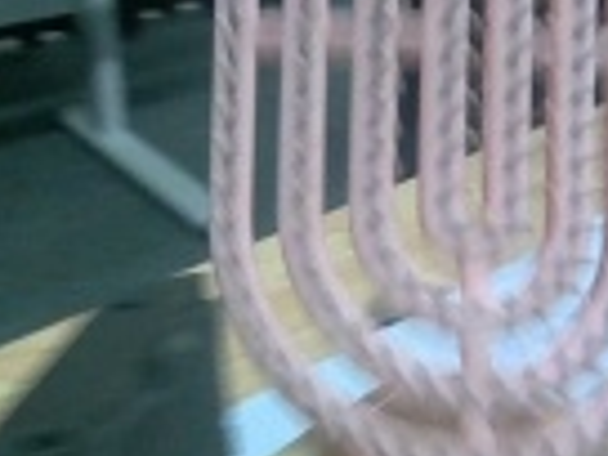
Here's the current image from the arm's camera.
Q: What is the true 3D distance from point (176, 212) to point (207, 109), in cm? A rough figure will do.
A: approx. 44 centimetres
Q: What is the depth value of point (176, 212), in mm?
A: approx. 1598 millimetres
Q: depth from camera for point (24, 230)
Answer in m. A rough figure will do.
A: approx. 1.59 metres
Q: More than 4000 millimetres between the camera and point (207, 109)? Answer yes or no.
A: no
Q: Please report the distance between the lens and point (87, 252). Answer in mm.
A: approx. 1537 millimetres
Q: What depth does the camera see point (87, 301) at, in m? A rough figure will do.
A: approx. 1.43 metres
